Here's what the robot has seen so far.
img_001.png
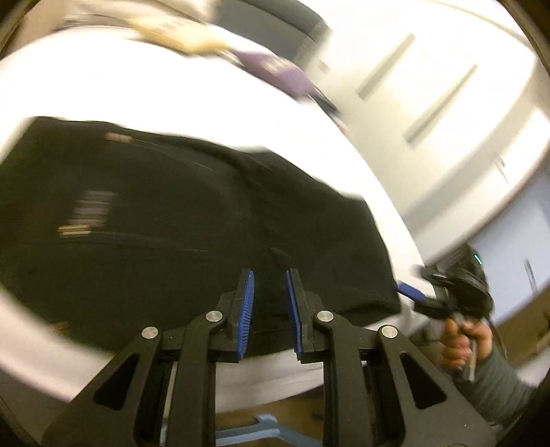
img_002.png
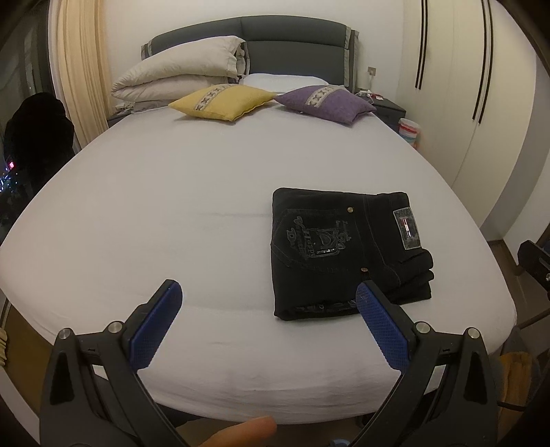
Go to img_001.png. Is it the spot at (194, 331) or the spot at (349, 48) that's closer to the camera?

Going with the spot at (194, 331).

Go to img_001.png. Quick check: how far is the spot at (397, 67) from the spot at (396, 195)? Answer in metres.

It's about 1.37 metres.

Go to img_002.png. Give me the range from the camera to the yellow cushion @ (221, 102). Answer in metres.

0.79 metres, roughly.

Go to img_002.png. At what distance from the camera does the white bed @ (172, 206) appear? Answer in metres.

Estimated at 0.44 metres.

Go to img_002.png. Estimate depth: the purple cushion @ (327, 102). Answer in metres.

I'd estimate 0.81 metres.

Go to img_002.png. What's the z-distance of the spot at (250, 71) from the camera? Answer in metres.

Roughly 1.46 metres.

